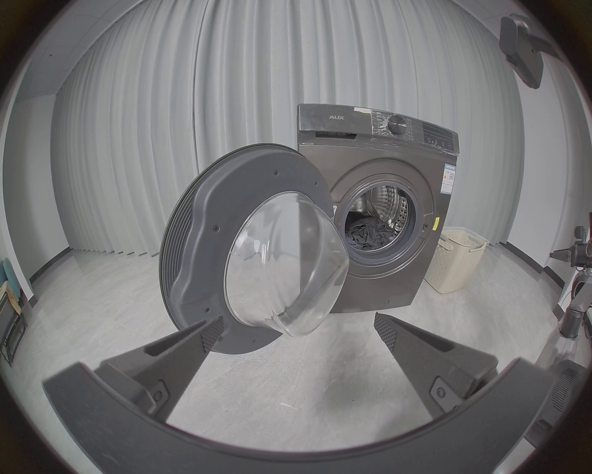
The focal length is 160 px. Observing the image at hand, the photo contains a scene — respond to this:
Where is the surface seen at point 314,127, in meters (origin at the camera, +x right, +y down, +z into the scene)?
(0.055, -0.305, 0.396)

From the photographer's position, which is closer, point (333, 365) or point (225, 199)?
point (225, 199)

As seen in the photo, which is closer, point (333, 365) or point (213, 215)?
point (213, 215)

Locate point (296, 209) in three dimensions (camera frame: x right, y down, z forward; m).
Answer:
(0.003, -0.047, 0.281)

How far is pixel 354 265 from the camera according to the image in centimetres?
60.4

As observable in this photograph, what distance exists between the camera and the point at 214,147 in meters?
0.883

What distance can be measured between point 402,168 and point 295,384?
82.9 cm

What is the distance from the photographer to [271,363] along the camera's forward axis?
1.706ft

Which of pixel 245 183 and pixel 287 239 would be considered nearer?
pixel 245 183

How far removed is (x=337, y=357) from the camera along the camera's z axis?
53.5cm

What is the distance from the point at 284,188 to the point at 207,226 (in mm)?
147

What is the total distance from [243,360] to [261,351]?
0.080 meters

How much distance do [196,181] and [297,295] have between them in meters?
0.227

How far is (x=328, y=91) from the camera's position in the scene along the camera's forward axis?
71.4cm

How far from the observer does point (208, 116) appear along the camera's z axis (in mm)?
782

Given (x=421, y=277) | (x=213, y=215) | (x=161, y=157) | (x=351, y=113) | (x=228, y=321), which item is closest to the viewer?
(x=213, y=215)

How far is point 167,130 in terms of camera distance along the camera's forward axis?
77.1cm

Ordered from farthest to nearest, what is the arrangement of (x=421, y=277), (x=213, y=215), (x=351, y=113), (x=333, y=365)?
(x=421, y=277) → (x=333, y=365) → (x=351, y=113) → (x=213, y=215)

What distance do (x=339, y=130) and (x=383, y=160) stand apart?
168 millimetres

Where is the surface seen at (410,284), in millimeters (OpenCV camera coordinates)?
(545, 223, 635)

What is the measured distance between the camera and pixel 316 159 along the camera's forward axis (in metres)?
0.444

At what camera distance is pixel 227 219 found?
0.201 metres

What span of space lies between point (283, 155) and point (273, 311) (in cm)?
25.3
